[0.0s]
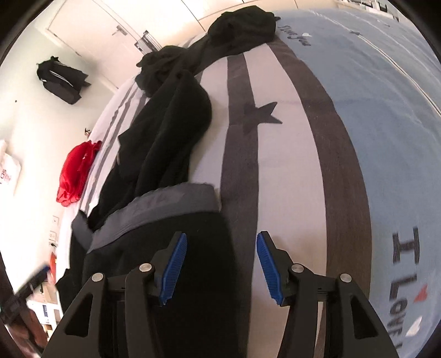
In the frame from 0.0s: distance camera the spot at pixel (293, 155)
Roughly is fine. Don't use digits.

fifteen centimetres

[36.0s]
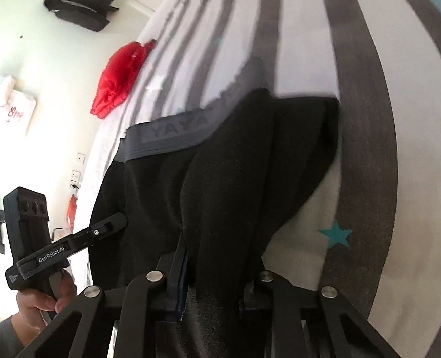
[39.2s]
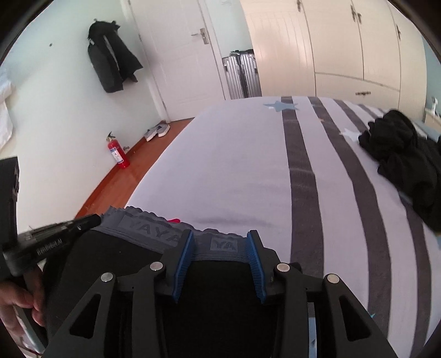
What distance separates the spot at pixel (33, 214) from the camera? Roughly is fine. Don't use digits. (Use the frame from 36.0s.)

nineteen centimetres

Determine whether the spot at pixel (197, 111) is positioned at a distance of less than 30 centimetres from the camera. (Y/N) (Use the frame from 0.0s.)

Y

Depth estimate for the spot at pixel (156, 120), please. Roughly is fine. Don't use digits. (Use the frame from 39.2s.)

one hundred ninety centimetres

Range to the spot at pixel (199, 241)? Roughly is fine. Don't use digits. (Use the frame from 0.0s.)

fourteen centimetres

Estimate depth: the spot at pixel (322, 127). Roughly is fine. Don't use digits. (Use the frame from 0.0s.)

fourteen centimetres

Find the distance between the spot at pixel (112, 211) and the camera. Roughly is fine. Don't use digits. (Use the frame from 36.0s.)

twenty-one centimetres

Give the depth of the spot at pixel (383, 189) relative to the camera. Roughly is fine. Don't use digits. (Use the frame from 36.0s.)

ten centimetres

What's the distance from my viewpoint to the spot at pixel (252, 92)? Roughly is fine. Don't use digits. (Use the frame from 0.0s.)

twenty-one centimetres

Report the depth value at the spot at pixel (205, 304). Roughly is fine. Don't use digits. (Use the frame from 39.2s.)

nine centimetres

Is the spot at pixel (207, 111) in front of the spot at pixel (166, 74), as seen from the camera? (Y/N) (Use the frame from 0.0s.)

Y

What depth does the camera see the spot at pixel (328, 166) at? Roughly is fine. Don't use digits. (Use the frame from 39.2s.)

twenty-four centimetres

